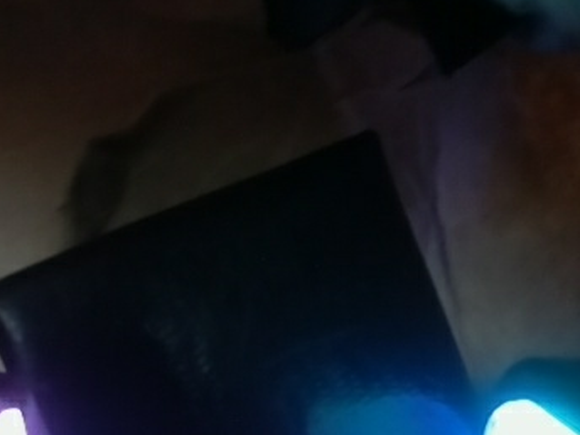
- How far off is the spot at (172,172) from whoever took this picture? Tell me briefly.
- About 8.2 cm.
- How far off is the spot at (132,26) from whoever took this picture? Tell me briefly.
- About 8.4 cm.
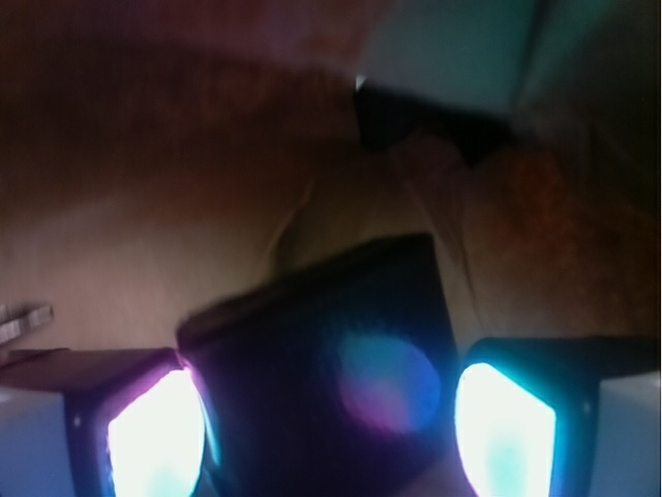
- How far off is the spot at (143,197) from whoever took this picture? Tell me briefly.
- About 8.0 cm.
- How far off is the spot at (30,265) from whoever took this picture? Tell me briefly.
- About 7.2 cm.
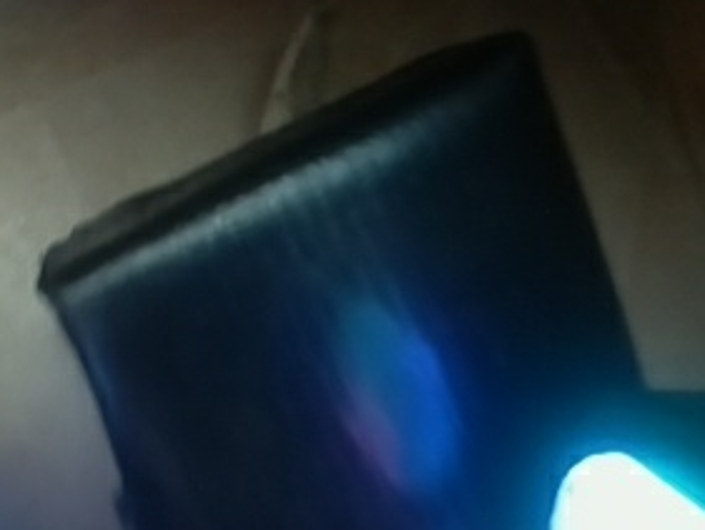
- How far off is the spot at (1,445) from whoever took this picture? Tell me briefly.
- About 8.6 cm.
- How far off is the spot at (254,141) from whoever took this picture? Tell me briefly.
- About 9.7 cm.
